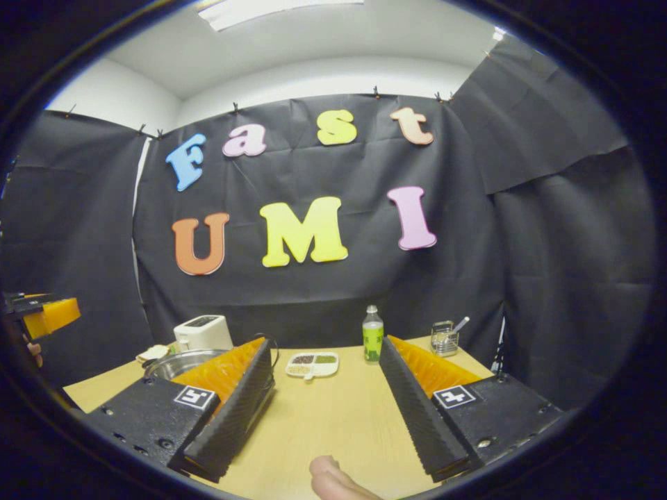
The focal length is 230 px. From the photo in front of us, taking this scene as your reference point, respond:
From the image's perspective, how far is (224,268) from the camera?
0.890 meters

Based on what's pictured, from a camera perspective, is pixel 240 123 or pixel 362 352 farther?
pixel 240 123

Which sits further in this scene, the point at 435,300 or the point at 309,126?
the point at 309,126

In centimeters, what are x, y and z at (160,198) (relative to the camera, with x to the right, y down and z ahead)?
(-87.5, -31.1, 85.8)

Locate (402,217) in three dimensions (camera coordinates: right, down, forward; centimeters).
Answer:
(29.5, -16.0, 90.9)

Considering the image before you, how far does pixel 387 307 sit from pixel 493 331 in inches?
23.27

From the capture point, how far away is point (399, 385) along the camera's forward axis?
0.313 ft

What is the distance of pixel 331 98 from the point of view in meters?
1.034

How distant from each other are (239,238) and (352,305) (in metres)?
0.582

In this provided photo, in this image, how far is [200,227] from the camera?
88.7 cm

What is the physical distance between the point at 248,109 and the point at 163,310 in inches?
53.85

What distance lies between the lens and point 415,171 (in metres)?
0.934

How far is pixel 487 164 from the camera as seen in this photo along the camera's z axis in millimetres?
826

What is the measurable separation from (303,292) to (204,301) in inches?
18.14

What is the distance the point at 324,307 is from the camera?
878mm

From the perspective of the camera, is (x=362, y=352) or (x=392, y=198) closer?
(x=362, y=352)

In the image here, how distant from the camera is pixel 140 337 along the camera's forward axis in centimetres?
63.7

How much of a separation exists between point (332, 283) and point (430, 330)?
1.627 ft

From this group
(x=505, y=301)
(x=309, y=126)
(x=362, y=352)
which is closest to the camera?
(x=362, y=352)

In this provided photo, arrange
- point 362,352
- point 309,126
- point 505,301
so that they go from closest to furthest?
point 362,352
point 505,301
point 309,126

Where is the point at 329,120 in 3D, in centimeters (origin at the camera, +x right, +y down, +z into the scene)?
(-1.0, -78.6, 100.6)

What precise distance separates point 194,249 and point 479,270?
4.219ft

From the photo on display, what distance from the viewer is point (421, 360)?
0.347 feet
